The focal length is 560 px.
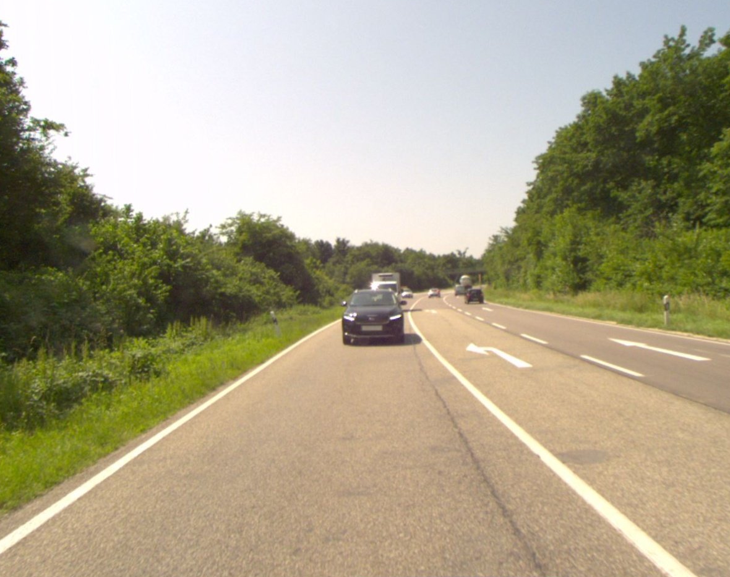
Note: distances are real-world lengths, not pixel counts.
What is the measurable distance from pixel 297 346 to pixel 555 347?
26.3 ft

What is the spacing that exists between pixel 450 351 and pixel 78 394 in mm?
9240

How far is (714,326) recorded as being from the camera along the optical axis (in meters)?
16.8

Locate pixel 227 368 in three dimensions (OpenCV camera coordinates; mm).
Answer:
(-3148, 1868, 12966)

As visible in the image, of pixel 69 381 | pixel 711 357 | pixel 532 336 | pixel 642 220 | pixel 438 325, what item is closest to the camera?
pixel 69 381

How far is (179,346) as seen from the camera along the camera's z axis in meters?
17.2

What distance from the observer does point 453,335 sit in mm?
20041

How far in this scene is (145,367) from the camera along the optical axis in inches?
457

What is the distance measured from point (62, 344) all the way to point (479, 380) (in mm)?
10856

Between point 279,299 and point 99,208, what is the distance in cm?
1294

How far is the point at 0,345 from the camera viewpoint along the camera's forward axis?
1195 centimetres

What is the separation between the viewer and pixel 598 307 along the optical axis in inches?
1214

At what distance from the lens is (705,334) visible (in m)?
16.2

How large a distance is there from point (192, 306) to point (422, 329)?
32.9ft

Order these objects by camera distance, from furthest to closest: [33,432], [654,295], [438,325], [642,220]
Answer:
1. [642,220]
2. [654,295]
3. [438,325]
4. [33,432]

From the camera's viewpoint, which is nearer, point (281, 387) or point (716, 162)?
point (281, 387)

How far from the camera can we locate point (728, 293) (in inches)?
924

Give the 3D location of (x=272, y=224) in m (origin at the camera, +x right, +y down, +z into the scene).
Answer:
(-8.35, -5.79, 51.19)

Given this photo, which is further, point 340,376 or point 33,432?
point 340,376

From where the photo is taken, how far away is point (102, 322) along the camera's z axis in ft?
51.2

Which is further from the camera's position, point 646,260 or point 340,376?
point 646,260

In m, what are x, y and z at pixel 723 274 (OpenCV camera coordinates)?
(15.12, -0.54, 23.73)

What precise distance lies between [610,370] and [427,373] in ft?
11.6
